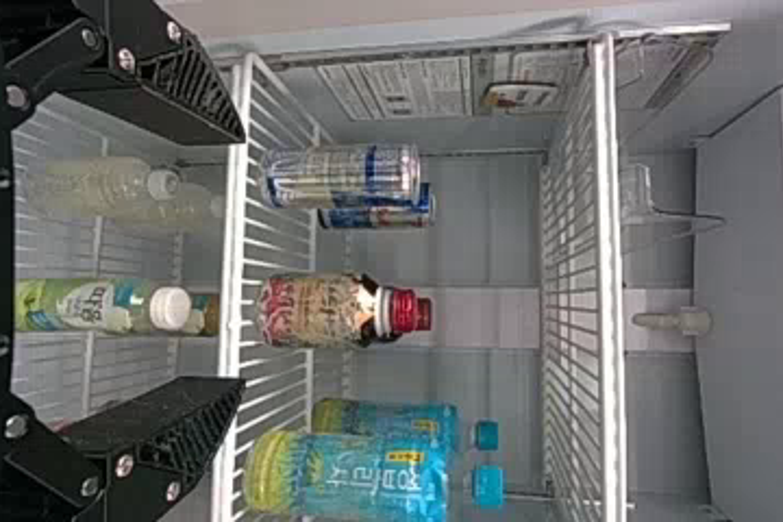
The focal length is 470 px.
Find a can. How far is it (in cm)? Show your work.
Location: (353, 177)
Edge pixels: (261, 179), (418, 173)
Apparent span = √((418 - 261)² + (179 - 173)²) = 157 px
Actual span ≈ 13.2 cm
Distance from the camera = focal length · actual span / apparent span = 470 · 13.2 / 157 = 39.5 cm
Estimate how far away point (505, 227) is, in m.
0.68
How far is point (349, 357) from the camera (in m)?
0.68
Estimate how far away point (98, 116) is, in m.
0.55
